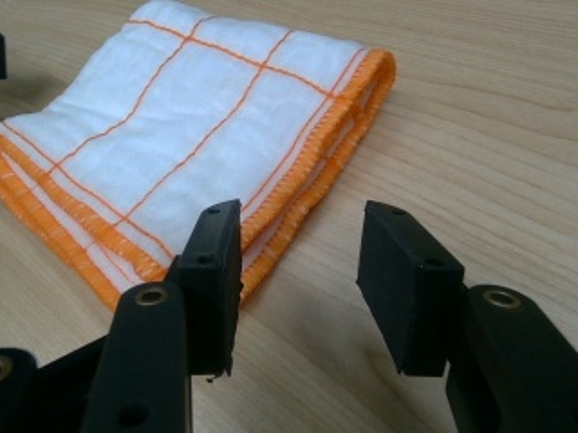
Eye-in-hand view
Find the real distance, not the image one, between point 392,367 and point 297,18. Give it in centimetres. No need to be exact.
I'd say 20 centimetres.
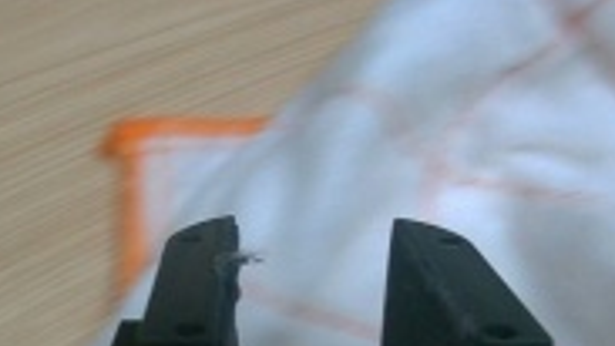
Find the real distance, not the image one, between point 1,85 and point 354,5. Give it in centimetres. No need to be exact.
I'd say 11 centimetres.
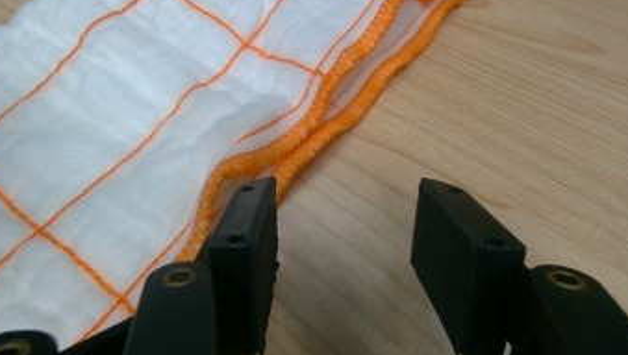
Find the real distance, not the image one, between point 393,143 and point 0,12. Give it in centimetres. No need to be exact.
I'd say 18 centimetres.
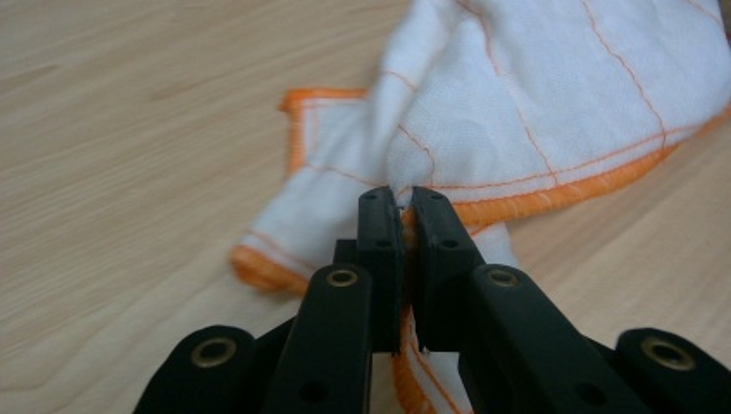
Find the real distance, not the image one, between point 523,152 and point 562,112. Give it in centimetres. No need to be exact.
I'd say 2 centimetres.
